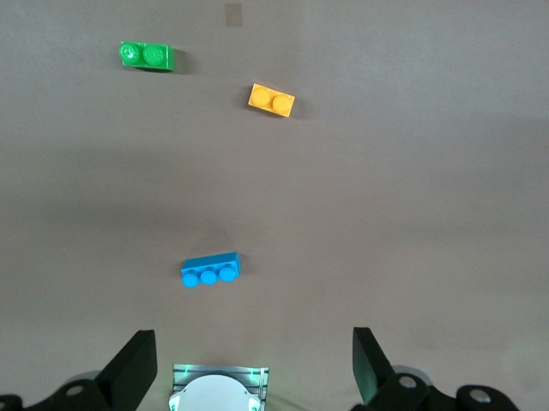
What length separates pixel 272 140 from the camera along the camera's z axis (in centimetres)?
54.0

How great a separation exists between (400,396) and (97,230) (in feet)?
1.940

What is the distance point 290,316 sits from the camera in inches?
25.64

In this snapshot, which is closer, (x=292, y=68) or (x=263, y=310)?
(x=292, y=68)

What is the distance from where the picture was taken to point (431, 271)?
0.633 metres

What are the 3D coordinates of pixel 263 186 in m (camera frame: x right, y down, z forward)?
(-0.023, -0.039, 0.564)

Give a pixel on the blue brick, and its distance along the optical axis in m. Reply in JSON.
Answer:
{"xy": [211, 269], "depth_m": 0.571}

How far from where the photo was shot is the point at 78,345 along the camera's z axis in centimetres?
65.1

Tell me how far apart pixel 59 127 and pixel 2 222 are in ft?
0.663

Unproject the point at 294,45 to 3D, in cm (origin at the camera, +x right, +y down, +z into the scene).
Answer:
(2.6, -24.6, 49.6)

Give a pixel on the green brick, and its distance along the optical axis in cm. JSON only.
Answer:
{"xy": [146, 56], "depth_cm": 44.5}

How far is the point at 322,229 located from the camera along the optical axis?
0.595 meters

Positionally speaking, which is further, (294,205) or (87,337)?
(87,337)

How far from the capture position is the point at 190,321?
25.38 inches

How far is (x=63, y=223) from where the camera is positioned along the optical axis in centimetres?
56.7

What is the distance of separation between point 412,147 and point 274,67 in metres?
0.260

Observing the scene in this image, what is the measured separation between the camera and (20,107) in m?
0.503

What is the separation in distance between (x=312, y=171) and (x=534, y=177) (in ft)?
1.294

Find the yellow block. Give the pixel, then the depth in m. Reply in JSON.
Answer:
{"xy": [272, 99], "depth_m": 0.485}

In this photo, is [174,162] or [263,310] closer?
[174,162]
